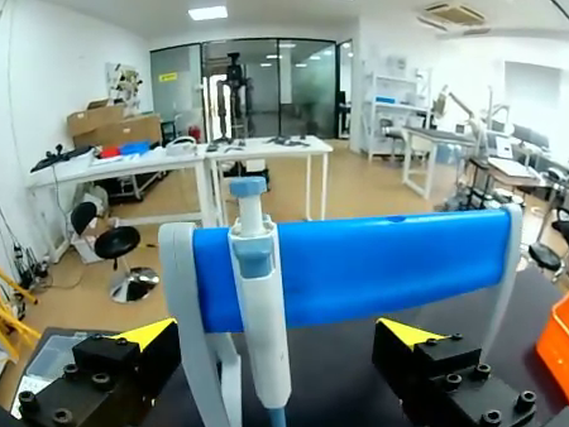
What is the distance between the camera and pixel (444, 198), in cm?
284.1

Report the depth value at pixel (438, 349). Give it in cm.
6.3

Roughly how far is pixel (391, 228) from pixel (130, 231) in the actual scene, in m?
1.668

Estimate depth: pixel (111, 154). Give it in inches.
62.6

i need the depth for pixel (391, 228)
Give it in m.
0.166

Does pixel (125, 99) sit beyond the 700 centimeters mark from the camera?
No

